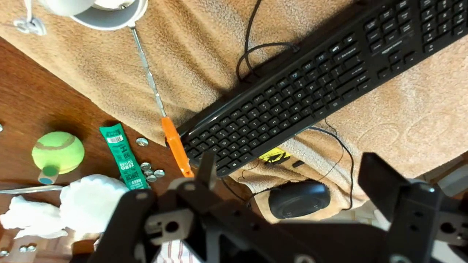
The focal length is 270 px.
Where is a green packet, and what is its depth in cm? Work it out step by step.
Pixel: (126, 160)
Endpoints: (116, 162), (133, 154)
Size in pixels = sqrt((133 - 116)^2 + (162 - 154)^2) = 19 px
Physical size ≈ 3.1 cm
Depth = focal length * physical size / size in pixels = 270 * 3.1 / 19 = 44.1 cm
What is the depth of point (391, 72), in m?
0.384
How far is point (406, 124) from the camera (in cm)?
49.6
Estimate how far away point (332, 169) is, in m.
0.539
